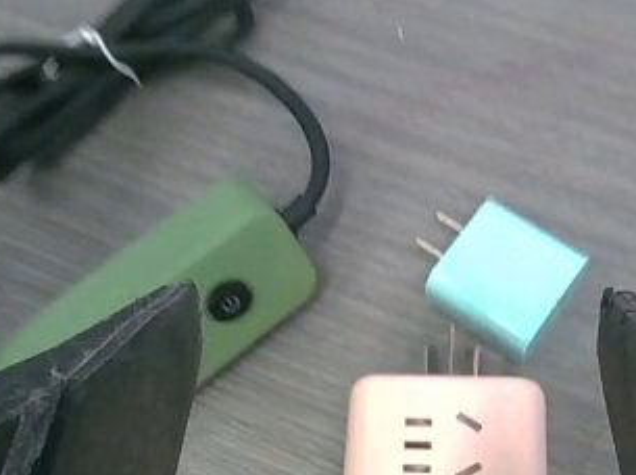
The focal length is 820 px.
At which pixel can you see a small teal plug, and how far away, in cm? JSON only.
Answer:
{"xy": [507, 278], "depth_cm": 27.1}

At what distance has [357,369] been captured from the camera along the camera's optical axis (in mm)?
297

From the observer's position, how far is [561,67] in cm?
33.3

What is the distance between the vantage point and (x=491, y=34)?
1.135 ft

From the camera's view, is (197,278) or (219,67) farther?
(219,67)

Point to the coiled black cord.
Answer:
(115, 46)

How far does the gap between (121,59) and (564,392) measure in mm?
217

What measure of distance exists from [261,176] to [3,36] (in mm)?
152

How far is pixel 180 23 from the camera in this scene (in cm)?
34.4

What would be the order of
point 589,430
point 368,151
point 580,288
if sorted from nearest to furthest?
point 589,430, point 580,288, point 368,151

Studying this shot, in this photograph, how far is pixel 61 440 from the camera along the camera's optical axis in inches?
3.86

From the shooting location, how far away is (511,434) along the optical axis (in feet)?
0.729

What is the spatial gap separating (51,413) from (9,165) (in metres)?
0.266

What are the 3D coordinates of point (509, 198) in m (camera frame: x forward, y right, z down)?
(0.313, 0.075, -0.015)

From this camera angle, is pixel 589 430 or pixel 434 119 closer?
pixel 589 430

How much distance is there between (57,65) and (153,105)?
0.043m

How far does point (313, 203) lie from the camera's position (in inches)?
11.96

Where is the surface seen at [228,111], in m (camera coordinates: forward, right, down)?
(0.354, -0.038, -0.054)

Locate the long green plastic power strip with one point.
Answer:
[153, 280]

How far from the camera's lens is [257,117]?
349 millimetres
